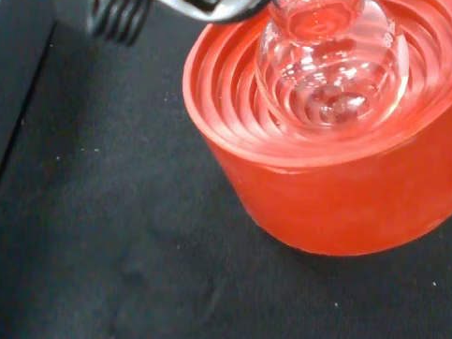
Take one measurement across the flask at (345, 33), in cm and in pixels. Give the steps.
True size ≈ 4.4 cm
Edges: (263, 33), (402, 33)
Size in the image = 402 - 263 = 139 px
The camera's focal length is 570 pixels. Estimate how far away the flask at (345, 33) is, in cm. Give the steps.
Depth = focal length · true size / size in the image = 570 · 4.4 / 139 = 18.0 cm
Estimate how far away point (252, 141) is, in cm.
17.5
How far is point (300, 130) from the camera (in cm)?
18.7
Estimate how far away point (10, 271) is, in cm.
21.9
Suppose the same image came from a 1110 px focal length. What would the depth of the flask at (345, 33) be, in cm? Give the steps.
Depth = focal length · true size / size in the image = 1110 · 4.4 / 139 = 35.1 cm
